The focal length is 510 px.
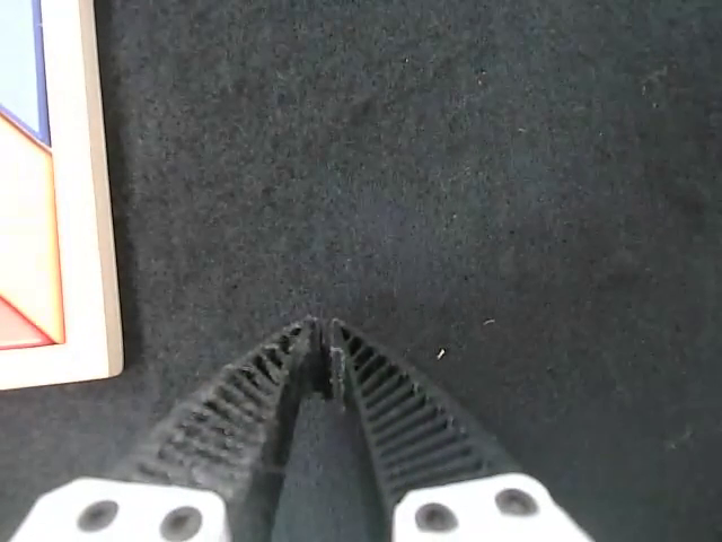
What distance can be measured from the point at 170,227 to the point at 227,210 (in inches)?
0.62

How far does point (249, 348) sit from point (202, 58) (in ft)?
0.265

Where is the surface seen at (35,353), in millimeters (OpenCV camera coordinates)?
(-82, 23, 132)

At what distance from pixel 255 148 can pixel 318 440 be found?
0.080 metres

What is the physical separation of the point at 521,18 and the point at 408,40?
0.031 m

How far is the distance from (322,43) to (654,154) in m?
0.095

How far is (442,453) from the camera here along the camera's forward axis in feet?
0.284

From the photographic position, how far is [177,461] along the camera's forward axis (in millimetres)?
83

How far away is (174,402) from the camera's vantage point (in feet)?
0.443

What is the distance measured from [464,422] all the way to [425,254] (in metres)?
0.054

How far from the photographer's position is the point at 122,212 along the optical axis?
0.456 ft

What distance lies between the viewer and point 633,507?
130 mm

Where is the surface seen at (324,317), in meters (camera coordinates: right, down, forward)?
(-0.008, 0.015, 0.136)

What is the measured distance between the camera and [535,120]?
0.139m

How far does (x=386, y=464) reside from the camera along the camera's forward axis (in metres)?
0.085

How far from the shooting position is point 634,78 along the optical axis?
13.9 centimetres

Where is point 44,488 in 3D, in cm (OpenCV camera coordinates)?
(-8.1, 5.9, 13.4)

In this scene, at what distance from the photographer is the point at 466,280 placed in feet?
0.445
